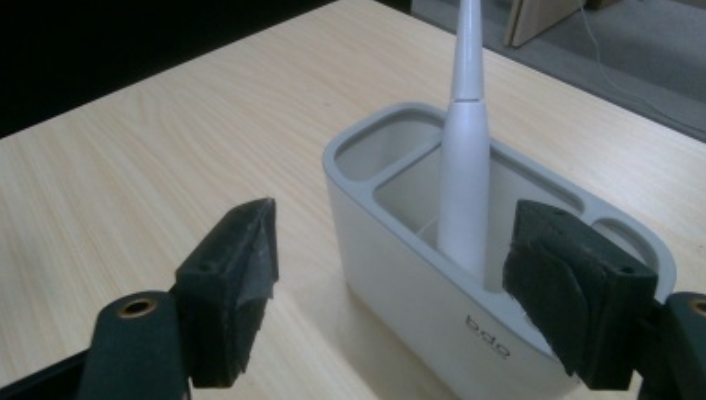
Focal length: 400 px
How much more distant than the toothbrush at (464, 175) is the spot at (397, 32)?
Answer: approx. 31.1 cm
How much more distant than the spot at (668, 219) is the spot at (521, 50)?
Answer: approx. 120.9 cm
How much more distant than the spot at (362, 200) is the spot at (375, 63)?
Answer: approx. 27.9 cm
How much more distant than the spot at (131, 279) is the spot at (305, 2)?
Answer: approx. 39.6 cm
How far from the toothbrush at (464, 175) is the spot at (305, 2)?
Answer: approx. 61.1 cm
